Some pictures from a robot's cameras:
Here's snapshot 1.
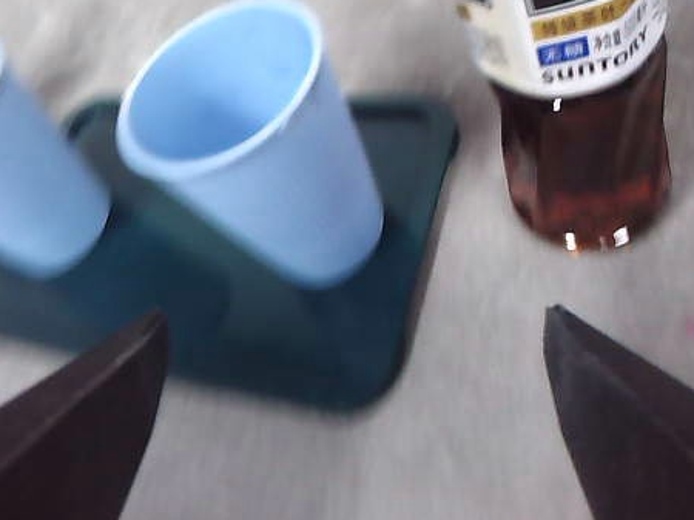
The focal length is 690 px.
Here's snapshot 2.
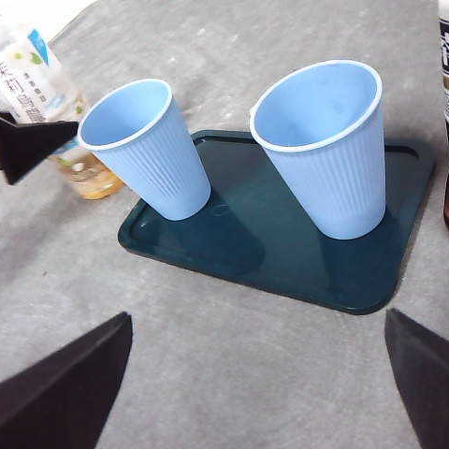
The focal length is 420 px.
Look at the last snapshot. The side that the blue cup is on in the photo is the right.
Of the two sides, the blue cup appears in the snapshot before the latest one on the left.
